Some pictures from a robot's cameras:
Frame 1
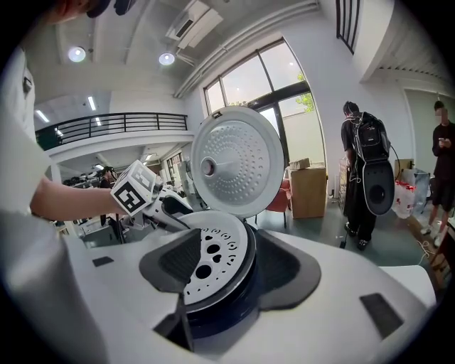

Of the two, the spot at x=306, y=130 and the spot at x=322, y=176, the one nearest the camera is the spot at x=322, y=176.
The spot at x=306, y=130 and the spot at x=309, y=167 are 4.7ft apart.
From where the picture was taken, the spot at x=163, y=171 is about 21.4ft away.
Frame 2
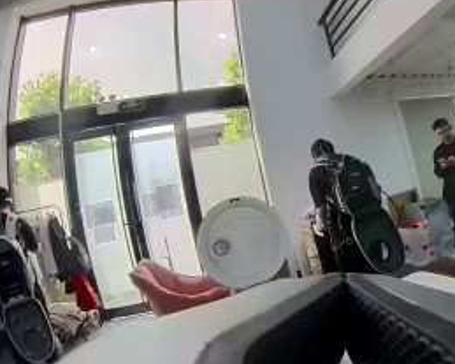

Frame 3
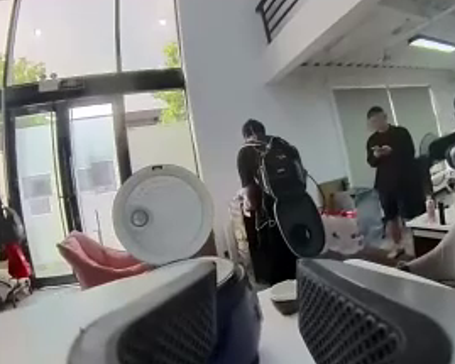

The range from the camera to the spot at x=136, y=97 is 10.9ft.
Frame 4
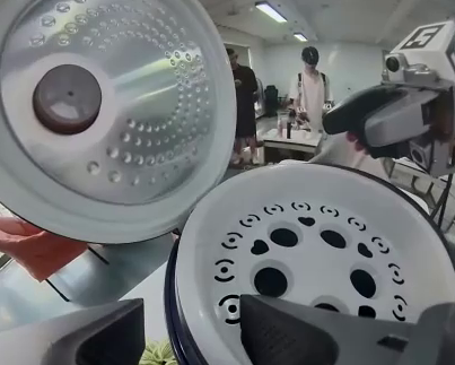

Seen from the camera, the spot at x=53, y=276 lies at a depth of 3.2ft.
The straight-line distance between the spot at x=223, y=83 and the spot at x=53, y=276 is 7.0ft.
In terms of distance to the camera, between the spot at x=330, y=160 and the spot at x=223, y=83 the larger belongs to the spot at x=330, y=160.
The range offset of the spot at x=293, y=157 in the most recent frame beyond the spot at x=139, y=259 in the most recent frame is 2.5ft.
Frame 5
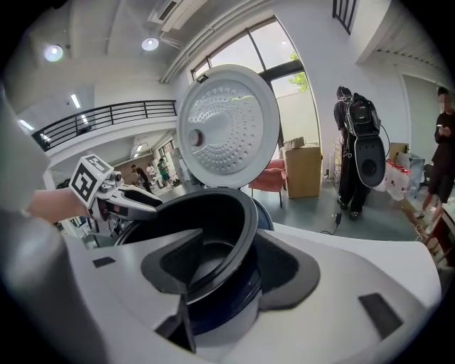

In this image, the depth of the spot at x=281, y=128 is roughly 7.9ft.
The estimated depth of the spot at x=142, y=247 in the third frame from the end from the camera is 2.2ft.
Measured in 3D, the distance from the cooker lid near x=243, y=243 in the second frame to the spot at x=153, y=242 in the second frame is 9.8ft.
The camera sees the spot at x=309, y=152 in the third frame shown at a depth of 12.0ft.
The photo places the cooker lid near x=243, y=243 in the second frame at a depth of 2.6ft.
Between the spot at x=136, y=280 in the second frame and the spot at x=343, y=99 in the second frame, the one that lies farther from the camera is the spot at x=343, y=99 in the second frame.
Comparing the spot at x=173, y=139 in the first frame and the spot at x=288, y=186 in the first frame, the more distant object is the spot at x=173, y=139 in the first frame.
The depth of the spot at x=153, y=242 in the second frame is 11.7ft.
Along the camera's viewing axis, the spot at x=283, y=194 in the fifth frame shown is 5.9ft out.
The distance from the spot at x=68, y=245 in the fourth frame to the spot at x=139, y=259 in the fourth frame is 2.0ft.
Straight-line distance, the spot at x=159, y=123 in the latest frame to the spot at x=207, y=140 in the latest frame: 14.4ft.
